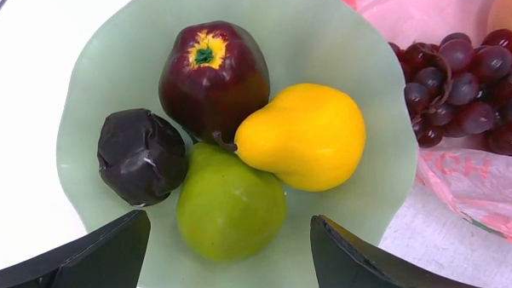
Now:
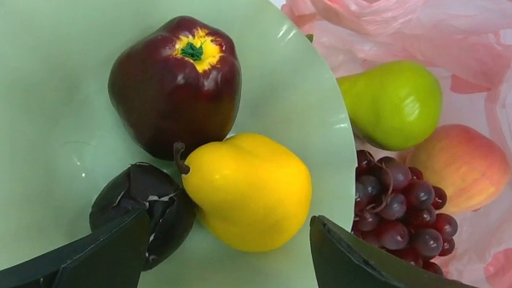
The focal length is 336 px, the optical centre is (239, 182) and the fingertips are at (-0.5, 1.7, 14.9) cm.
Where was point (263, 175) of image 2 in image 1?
[303, 126]
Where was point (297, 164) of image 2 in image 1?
[339, 101]
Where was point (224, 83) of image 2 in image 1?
[240, 65]
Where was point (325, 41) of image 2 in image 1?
out of view
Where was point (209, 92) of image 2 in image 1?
[232, 79]
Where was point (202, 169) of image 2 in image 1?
[247, 141]
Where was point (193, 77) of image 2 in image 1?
[214, 75]
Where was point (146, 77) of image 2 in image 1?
[182, 95]
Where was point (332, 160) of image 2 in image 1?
[379, 83]
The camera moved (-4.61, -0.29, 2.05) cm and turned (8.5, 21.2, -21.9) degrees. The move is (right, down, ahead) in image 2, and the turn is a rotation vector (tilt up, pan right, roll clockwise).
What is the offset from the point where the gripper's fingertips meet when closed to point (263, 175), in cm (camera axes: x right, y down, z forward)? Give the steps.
Match in image 1: (303, 126)
Lens distortion: small
With the camera's turn undone = (303, 126) rotated by (-8.5, -21.2, 21.9) degrees = (187, 180)
Disparity in x = 187 − 263 = -76 px
Pixels from centre = 187 − 239 = -52 px
Depth = (focal length × move right − pixels from centre × move ahead) ÷ disparity = (336 × (-4.61) − (-52) × 2.05) ÷ (-76) = (-1548.96 − (-106.6)) ÷ (-76) = -1442.36 ÷ (-76) = 19.0 cm
Right of the camera = (x − centre x) × depth ÷ focal length = (263 − 239) × 19.0 ÷ 336 = 1.4 cm
Down from the camera = (y − centre y) × depth ÷ focal length = (175 − 182) × 19.0 ÷ 336 = -0.4 cm
From the fingertips = (right, down, depth) − fingertips = (1.4, -0.4, 19.0) − (-0.5, 1.7, 14.9) = (1.9, -2.1, 4.1) cm
Is that point where the fingertips would close? no
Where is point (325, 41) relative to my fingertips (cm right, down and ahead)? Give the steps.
Match in image 1: out of view, so can't triangulate
Estimated depth ≈ 29.9 cm
Right of the camera ≈ 7.7 cm
Down from the camera ≈ -12.7 cm
From the fingertips = (right, down, depth) − fingertips = (7.7, -12.7, 29.9) − (-0.5, 1.7, 14.9) = (8.2, -14.4, 15.0) cm
Is that point where the fingertips would close? no
